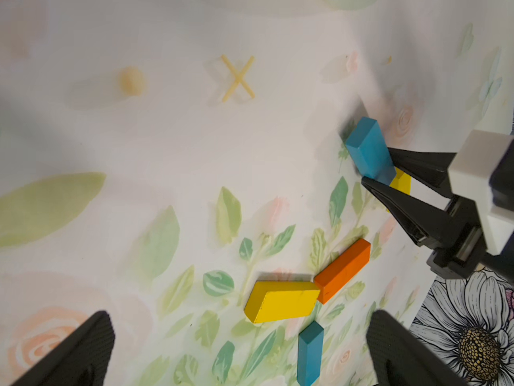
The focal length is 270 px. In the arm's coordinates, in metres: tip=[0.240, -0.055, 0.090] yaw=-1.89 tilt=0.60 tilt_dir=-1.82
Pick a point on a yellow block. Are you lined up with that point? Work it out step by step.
Yellow block: at (280, 299)
Going straight down, the gripper lands at: (164, 215)
Gap right in the picture ~ 0.086 m
Gap up in the picture ~ -0.107 m
Picture right, in the arm's axes = (cos(yaw), sin(yaw)) = (cos(-1.89), sin(-1.89)) = (-0.314, -0.949)
Picture up, in the arm's axes = (-sin(yaw), cos(yaw)) = (0.949, -0.314)
Move = gap right * picture right + gap up * picture up = 0.086 * (-0.314, -0.949) + (-0.107) * (0.949, -0.314) = (-0.129, -0.048) m
Target = tip + move = (0.240, -0.055) + (-0.129, -0.048) = (0.111, -0.103) m
Distance to move = sqrt((-0.129)**2 + (-0.048)**2) = 0.138 m
Lined up (within 0.02 m)? 0.138 >= 0.02, so no
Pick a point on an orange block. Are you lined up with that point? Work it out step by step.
Orange block: at (337, 273)
Going straight down, the gripper lands at: (164, 215)
Gap right in the picture ~ 0.171 m
Gap up in the picture ~ -0.126 m
Picture right, in the arm's axes = (cos(yaw), sin(yaw)) = (cos(-1.89), sin(-1.89)) = (-0.314, -0.949)
Picture up, in the arm's axes = (-sin(yaw), cos(yaw)) = (0.949, -0.314)
Move = gap right * picture right + gap up * picture up = 0.171 * (-0.314, -0.949) + (-0.126) * (0.949, -0.314) = (-0.173, -0.123) m
Target = tip + move = (0.240, -0.055) + (-0.173, -0.123) = (0.067, -0.178) m
Distance to move = sqrt((-0.173)**2 + (-0.123)**2) = 0.212 m
Lined up (within 0.02 m)? 0.212 >= 0.02, so no
